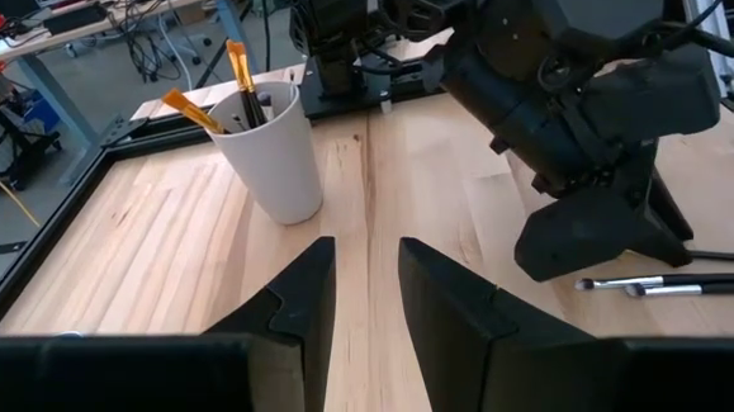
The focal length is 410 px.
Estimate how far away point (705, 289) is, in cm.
25.9
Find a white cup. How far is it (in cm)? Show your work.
Location: (268, 151)
Endpoints: (233, 168), (313, 141)
Span in pixels = √((313 - 233)² + (168 - 141)²) = 84 px
True span ≈ 7.4 cm
Depth = focal length × true span / span in pixels = 410 × 7.4 / 84 = 36.1 cm
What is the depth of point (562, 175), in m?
0.260
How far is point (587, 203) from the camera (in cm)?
23.2
